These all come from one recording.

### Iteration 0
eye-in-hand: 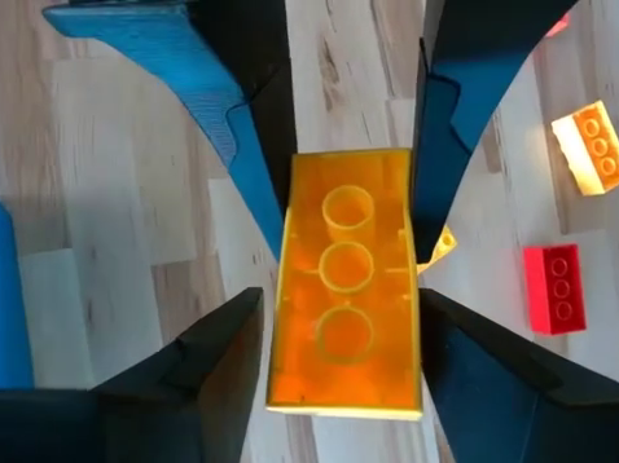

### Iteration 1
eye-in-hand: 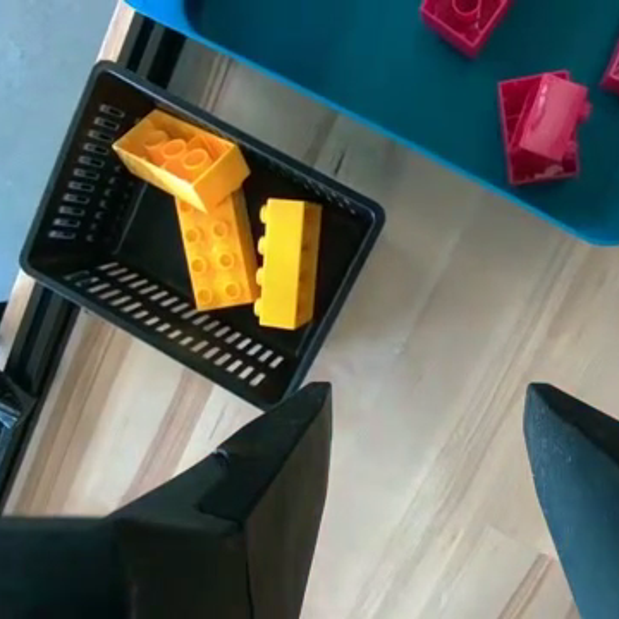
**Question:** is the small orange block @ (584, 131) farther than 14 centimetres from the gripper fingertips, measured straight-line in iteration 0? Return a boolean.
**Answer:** true

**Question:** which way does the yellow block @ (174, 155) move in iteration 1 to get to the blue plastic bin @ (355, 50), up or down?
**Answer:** up

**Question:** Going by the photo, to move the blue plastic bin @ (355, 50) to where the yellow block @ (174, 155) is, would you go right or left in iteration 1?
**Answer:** left

